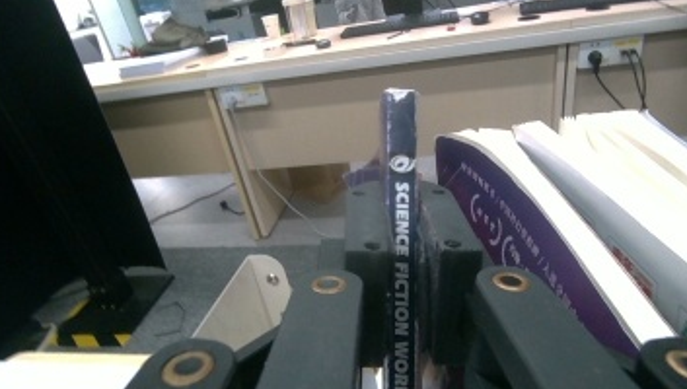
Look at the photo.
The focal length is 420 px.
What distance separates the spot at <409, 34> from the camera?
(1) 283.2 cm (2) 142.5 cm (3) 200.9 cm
(2)
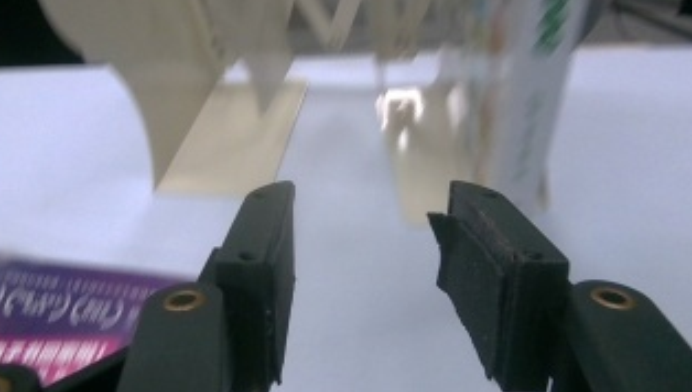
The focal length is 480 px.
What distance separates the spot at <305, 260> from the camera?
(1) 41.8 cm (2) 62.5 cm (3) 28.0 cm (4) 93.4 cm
(3)
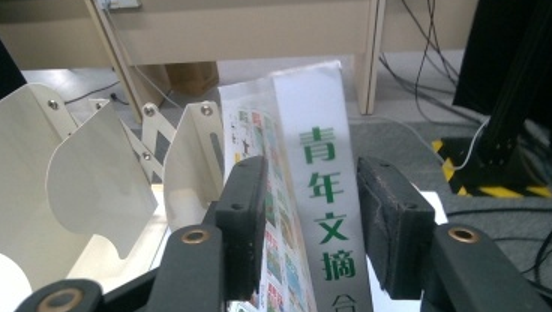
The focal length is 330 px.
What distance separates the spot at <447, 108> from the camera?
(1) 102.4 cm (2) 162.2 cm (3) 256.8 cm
(2)
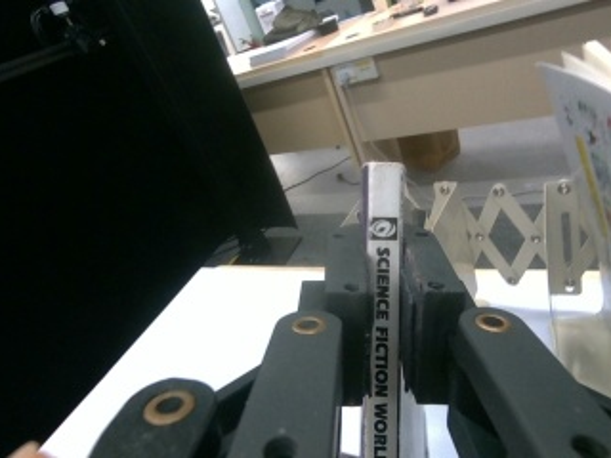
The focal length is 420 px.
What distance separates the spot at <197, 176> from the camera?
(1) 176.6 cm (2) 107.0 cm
(1)
